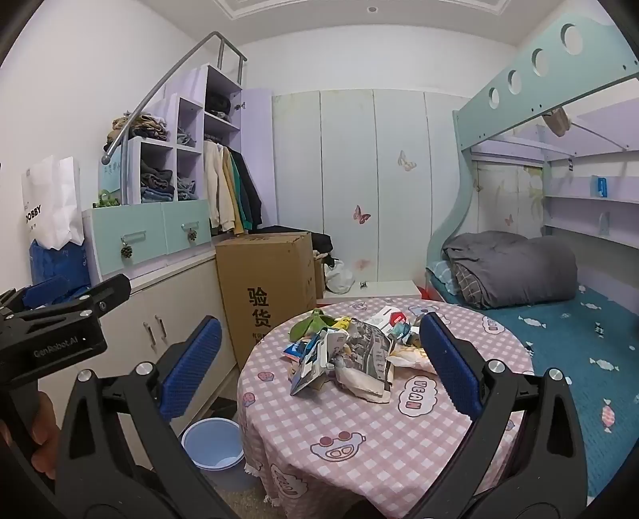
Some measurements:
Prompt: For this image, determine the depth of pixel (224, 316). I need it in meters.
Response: 1.26 m

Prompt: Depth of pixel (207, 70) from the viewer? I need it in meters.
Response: 1.15 m

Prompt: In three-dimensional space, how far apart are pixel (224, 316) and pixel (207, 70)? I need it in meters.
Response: 1.53 m

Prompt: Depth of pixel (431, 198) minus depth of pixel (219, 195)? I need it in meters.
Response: 0.34 m

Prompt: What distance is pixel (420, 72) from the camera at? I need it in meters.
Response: 1.48 m

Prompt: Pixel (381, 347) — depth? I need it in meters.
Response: 0.40 m

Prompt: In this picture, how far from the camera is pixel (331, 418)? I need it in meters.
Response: 0.28 m

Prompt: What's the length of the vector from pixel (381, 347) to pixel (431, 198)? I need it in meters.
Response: 1.52 m

